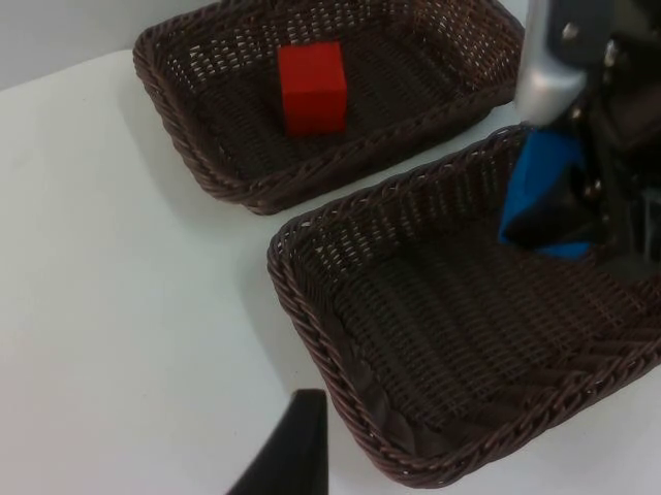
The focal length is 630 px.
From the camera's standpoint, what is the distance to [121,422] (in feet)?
1.386

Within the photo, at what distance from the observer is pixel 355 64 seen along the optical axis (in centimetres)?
56.8

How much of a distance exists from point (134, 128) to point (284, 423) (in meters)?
0.499

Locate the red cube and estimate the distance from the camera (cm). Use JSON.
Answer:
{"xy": [313, 89], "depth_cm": 48.2}

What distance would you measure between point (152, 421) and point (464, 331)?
0.220m

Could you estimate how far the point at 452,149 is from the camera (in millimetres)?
540

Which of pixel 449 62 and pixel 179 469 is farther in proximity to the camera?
pixel 449 62

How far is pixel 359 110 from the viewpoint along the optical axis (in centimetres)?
54.0

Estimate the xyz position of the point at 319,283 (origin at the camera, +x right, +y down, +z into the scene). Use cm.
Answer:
(-1.1, 1.7, 44.7)

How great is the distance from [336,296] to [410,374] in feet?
0.252

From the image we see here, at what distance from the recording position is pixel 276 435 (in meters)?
0.095

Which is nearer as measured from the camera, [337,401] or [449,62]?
[337,401]

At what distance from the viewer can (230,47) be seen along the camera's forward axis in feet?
1.778

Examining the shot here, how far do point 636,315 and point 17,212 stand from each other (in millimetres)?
473

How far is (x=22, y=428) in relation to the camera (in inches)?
16.52

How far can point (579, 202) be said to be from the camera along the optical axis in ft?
1.040

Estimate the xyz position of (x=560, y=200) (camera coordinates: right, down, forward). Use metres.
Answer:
(0.114, -0.030, 0.324)
